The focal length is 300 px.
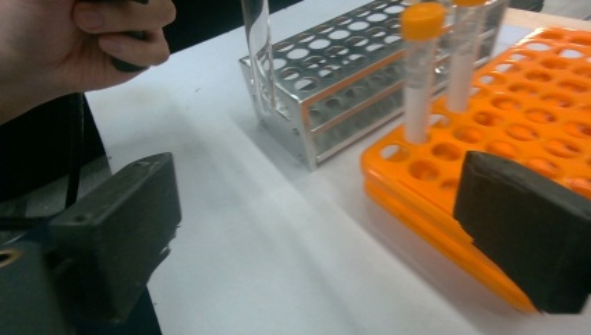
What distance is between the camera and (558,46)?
0.825ft

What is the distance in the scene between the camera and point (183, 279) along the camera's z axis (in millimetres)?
213

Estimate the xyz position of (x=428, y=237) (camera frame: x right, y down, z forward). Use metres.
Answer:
(0.082, 0.043, 0.185)

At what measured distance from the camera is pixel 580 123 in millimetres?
188

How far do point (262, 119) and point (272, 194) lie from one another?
9.1 cm

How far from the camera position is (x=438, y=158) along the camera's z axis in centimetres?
19.5

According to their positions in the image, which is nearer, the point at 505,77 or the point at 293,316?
the point at 293,316

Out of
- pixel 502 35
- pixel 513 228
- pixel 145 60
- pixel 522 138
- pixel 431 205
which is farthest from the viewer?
pixel 502 35

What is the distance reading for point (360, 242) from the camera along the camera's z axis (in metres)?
0.21

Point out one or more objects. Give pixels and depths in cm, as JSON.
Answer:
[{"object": "orange rack", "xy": [535, 105], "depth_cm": 20.6}]

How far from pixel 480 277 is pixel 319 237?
10.0 cm

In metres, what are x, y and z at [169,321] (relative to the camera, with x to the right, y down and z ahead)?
(-0.081, 0.099, 0.194)

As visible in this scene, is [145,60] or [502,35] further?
[502,35]

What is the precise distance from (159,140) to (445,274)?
304 millimetres

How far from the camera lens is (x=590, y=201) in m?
0.06

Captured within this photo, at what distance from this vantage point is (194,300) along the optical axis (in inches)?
7.91

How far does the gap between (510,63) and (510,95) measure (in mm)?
48

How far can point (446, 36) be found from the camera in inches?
10.73
